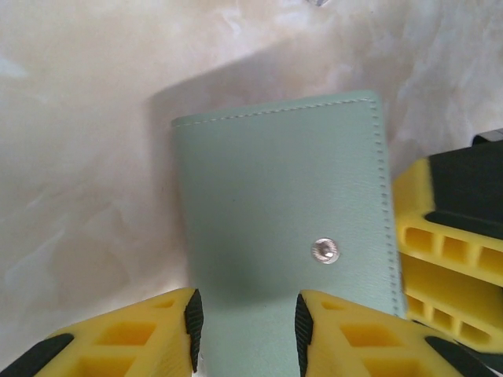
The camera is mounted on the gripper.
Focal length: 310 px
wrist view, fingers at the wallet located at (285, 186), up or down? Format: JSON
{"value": "up"}

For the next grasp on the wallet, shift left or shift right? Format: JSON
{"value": "right"}

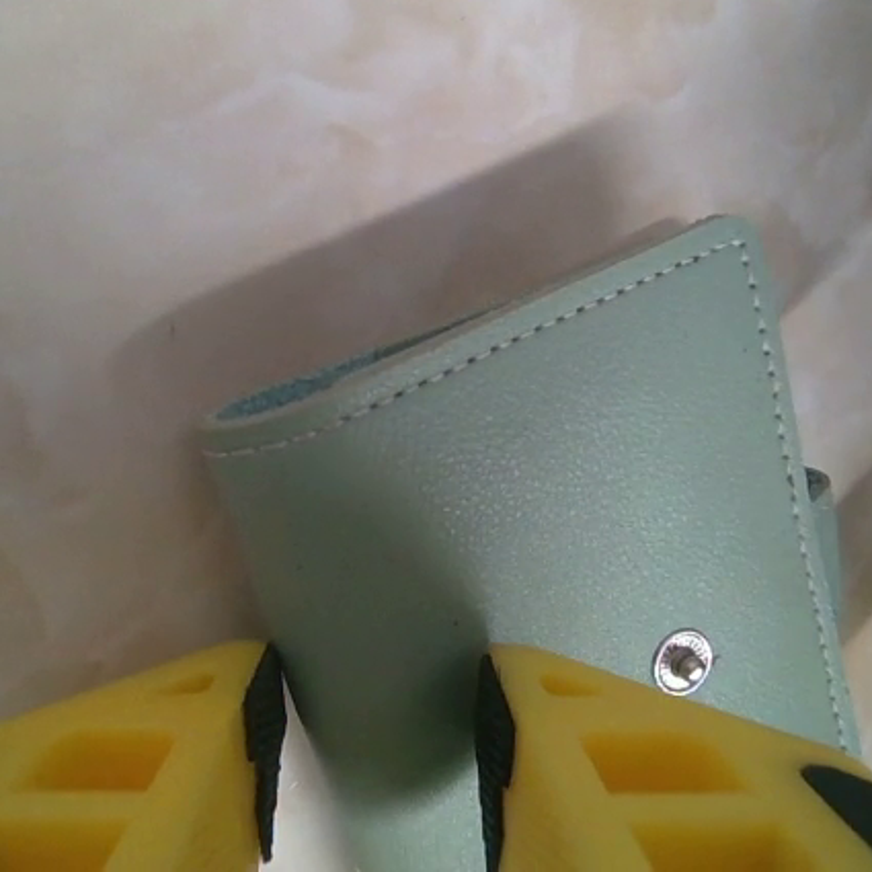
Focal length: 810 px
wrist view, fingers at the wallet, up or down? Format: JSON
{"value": "up"}

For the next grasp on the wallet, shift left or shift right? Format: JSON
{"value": "right"}

